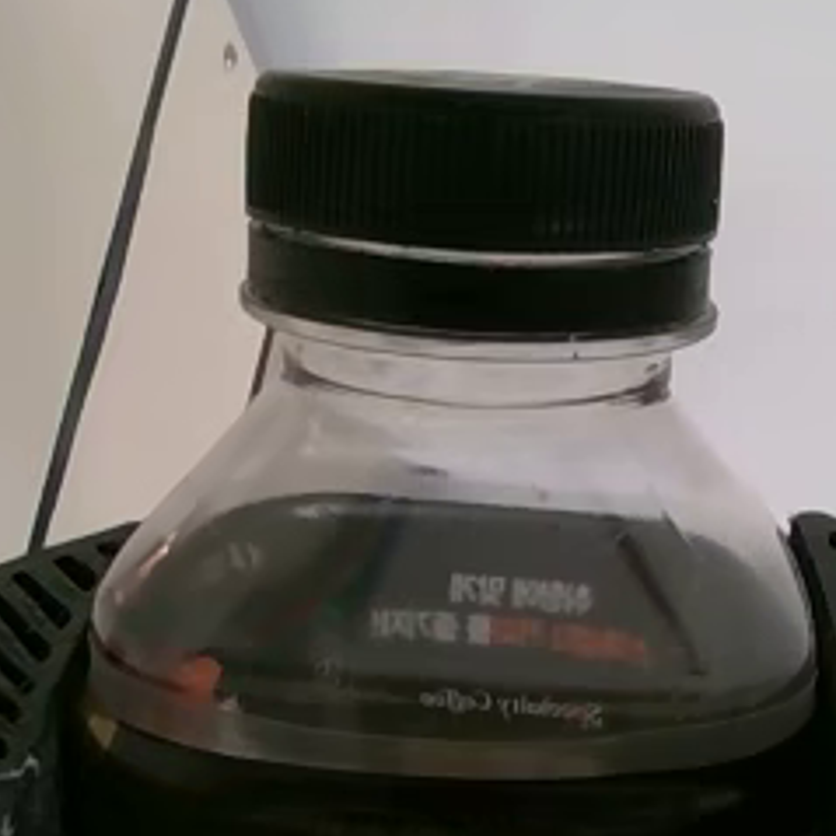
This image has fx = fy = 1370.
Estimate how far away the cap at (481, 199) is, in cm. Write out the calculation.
Physical span: about 1.8 cm
Edges: (474, 335), (489, 77)
Apparent span = sqrt((489 - 474)^2 + (335 - 77)^2) = 258 px
Depth = focal length * physical span / apparent span = 1370 * 1.8 / 258 = 9.6 cm
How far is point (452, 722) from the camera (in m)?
0.092
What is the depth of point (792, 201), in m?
0.782
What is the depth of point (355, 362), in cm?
10.5
